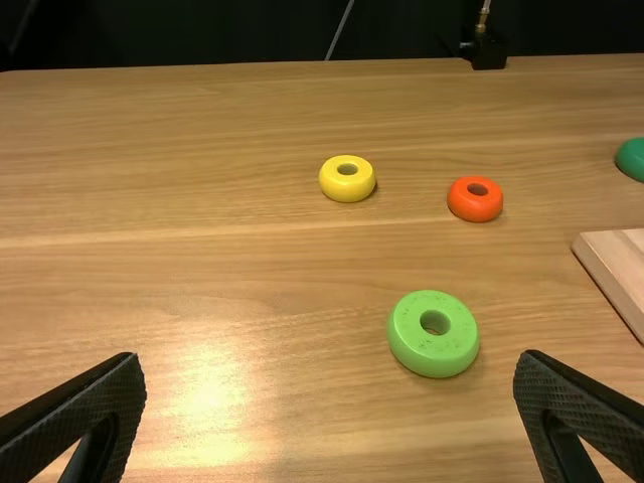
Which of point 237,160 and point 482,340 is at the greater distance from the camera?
Point 237,160

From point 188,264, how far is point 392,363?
15.8 cm

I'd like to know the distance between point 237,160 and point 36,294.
19.7 cm

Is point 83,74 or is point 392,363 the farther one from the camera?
Point 83,74

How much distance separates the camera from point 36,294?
26.3 cm

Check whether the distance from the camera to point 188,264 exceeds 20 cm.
Yes

